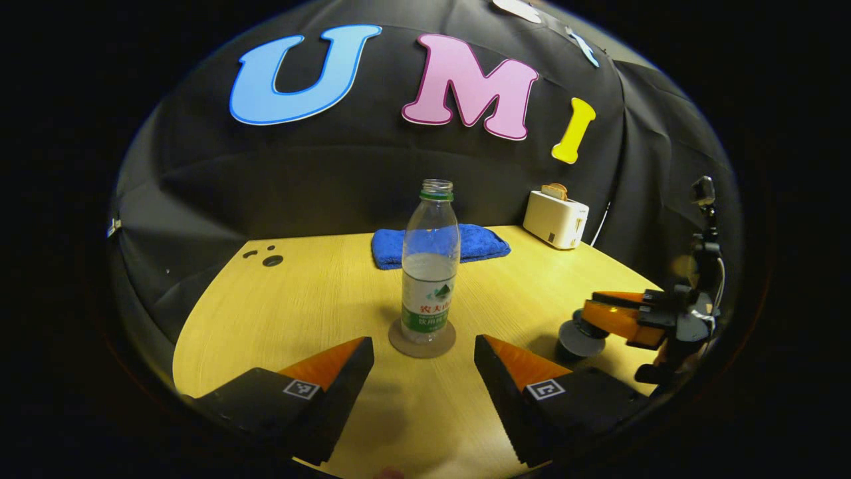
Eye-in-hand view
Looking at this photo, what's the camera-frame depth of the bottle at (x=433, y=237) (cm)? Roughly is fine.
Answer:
20 cm
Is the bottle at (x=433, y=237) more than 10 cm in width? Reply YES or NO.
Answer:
NO
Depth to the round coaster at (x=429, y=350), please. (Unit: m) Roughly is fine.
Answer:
0.26 m
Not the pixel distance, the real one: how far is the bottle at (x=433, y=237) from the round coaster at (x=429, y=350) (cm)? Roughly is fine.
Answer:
18 cm
